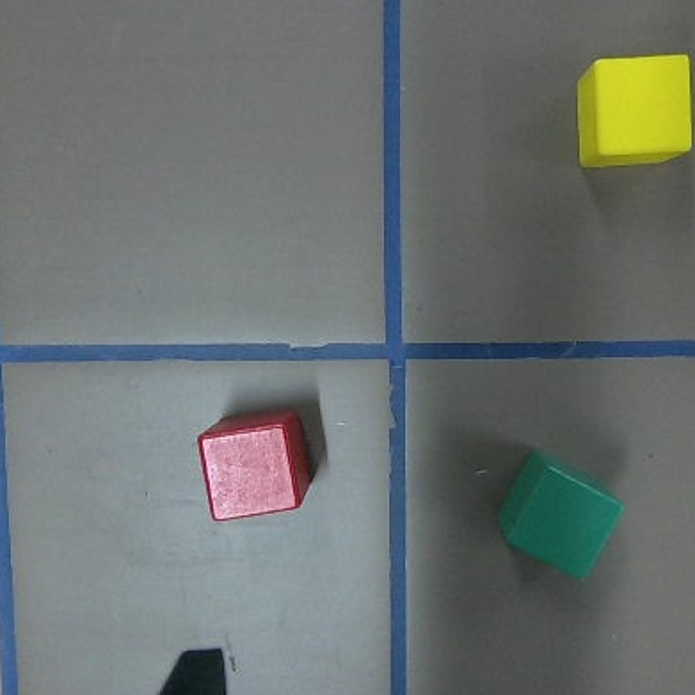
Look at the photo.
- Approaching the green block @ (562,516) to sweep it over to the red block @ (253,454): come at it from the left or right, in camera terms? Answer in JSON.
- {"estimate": "right"}
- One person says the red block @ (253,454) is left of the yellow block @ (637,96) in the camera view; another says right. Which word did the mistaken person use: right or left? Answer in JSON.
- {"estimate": "right"}
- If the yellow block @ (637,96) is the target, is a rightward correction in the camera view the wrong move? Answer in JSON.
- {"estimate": "no"}
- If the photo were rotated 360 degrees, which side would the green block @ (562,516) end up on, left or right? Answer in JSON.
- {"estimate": "right"}
